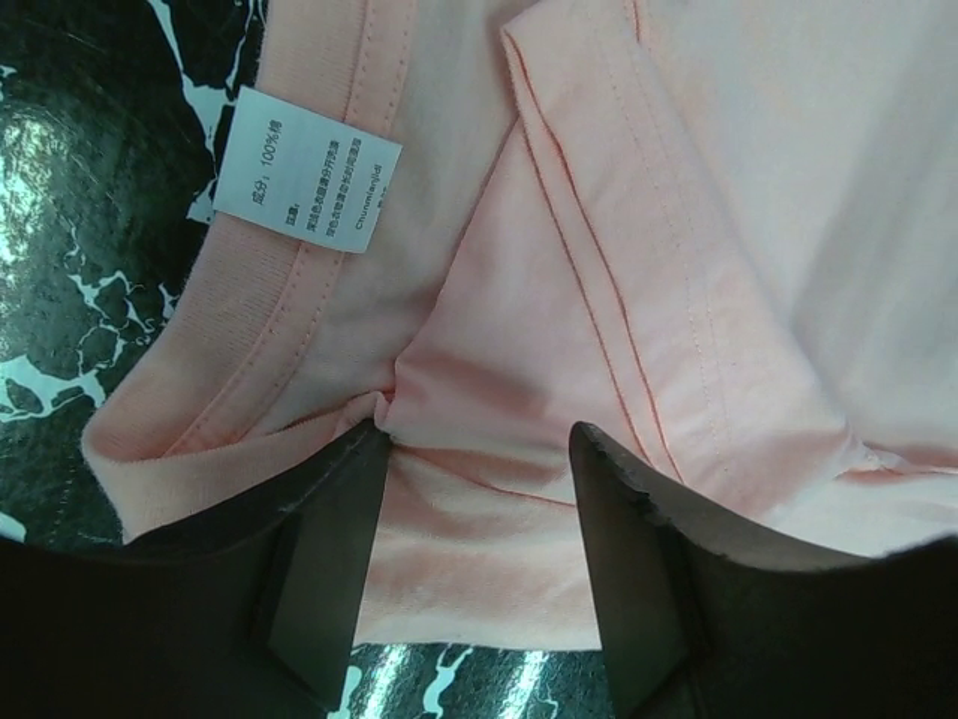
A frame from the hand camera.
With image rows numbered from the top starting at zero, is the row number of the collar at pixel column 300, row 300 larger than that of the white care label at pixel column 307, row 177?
Yes
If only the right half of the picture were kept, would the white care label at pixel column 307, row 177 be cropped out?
Yes
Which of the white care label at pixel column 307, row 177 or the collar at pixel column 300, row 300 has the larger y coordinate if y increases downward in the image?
The collar
